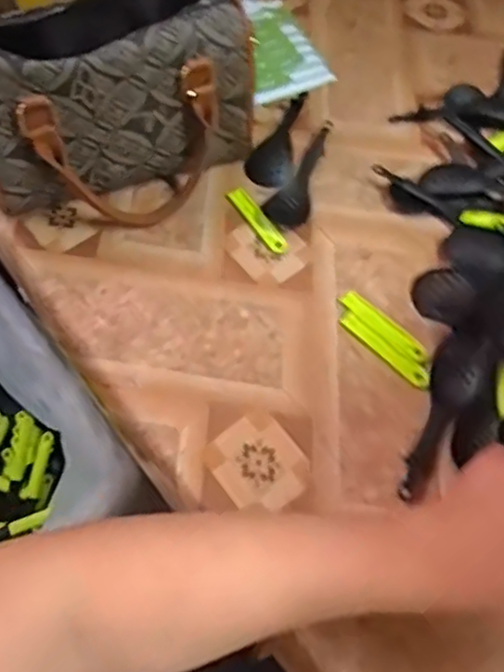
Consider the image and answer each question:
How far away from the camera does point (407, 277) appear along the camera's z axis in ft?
1.845

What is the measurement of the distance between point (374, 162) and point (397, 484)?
28.6 cm

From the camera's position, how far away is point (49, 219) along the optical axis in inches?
22.60

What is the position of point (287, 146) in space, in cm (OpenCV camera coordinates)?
(3.3, -17.9, 62.6)

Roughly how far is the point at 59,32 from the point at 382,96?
32.4 centimetres

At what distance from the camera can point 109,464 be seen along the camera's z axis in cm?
76.1

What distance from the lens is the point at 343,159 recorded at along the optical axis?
614 millimetres

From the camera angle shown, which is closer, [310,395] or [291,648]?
[291,648]

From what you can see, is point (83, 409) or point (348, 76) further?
point (83, 409)

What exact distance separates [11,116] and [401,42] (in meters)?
0.436

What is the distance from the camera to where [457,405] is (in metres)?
0.509

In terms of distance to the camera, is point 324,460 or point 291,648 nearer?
point 291,648

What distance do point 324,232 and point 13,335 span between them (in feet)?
1.604

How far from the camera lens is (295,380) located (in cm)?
51.9

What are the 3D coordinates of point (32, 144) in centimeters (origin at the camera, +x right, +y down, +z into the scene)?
(-16.4, -14.4, 49.3)

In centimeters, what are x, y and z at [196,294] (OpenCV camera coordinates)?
(-4.5, -3.5, 55.0)

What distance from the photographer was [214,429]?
50.0cm

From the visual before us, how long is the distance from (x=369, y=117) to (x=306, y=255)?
175mm

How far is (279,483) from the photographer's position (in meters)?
0.490

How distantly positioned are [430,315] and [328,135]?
0.656 feet

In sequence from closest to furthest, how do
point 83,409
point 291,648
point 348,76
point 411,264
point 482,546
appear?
point 482,546, point 291,648, point 411,264, point 348,76, point 83,409

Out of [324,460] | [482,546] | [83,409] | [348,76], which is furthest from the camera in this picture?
[83,409]

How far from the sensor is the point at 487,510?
0.408 metres
